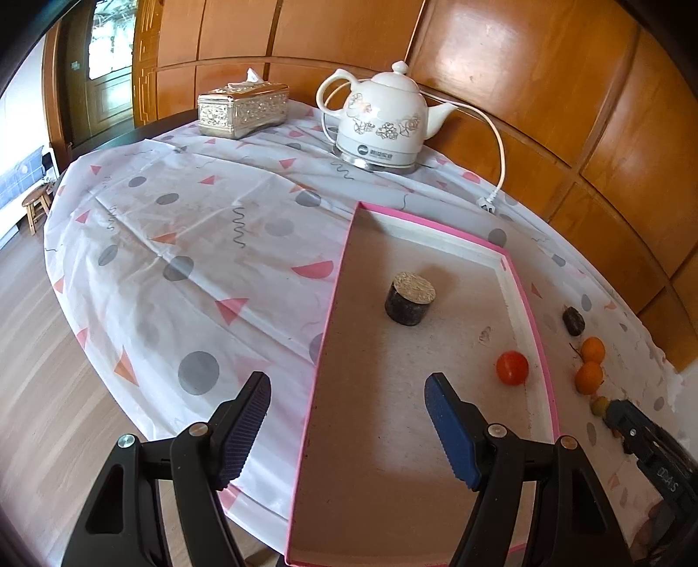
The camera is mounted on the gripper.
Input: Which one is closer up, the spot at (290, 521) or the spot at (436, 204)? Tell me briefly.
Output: The spot at (290, 521) sits closer.
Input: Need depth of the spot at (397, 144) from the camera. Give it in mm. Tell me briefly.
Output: 353 millimetres, roughly.
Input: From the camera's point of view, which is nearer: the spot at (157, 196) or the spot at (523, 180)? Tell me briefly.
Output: The spot at (157, 196), I think.
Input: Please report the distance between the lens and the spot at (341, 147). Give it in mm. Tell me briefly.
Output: Somewhere near 388 millimetres.
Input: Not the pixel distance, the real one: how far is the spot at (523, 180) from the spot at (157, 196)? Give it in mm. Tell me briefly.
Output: Estimated: 604 millimetres.
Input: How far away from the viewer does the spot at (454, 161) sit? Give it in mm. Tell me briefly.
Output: Depth: 448 millimetres.
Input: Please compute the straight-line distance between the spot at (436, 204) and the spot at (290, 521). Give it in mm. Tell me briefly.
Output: 355 millimetres
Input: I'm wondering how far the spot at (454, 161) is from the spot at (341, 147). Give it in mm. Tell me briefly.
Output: Best guess: 231 millimetres.
